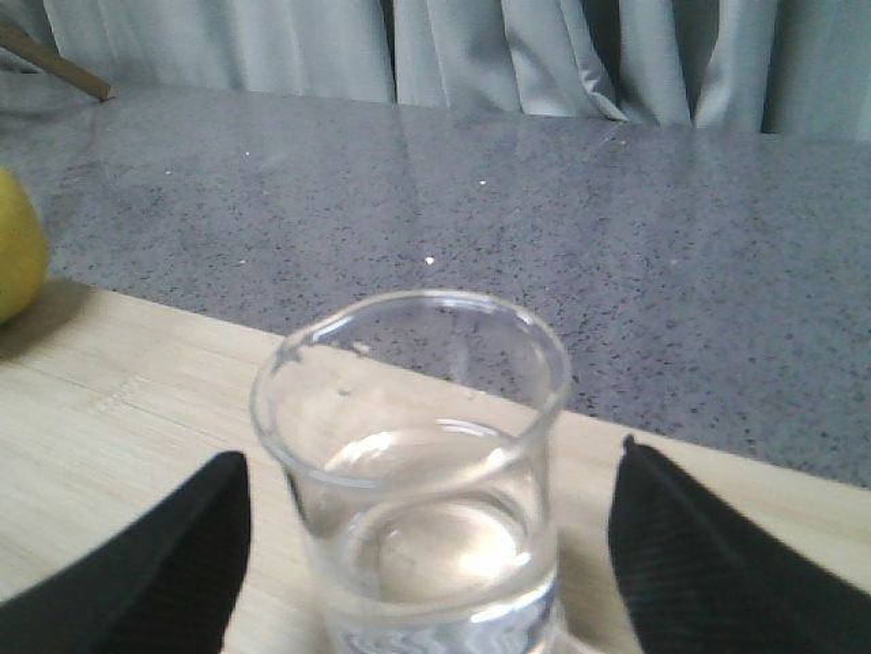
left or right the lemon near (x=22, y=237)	Left
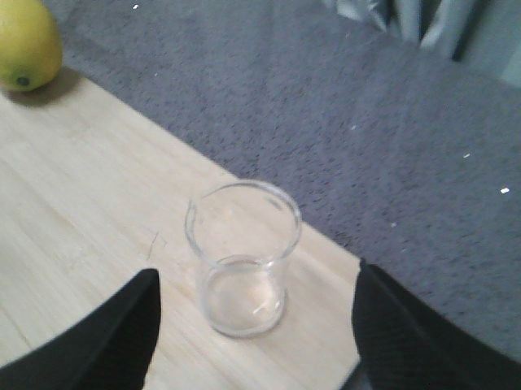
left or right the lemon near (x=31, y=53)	Left
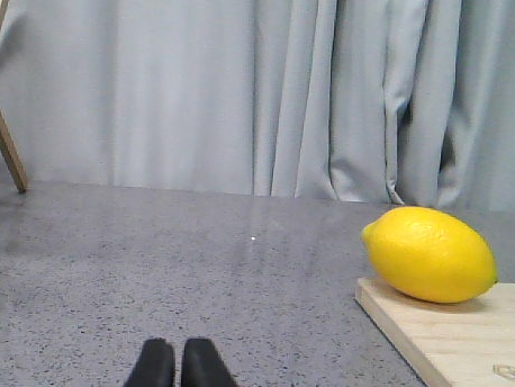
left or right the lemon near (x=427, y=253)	Right
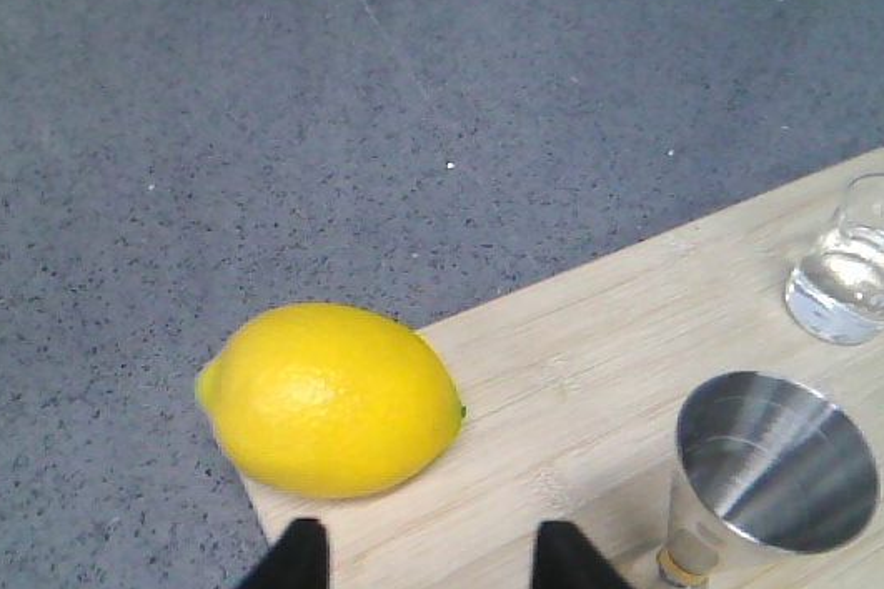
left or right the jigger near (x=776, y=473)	Right
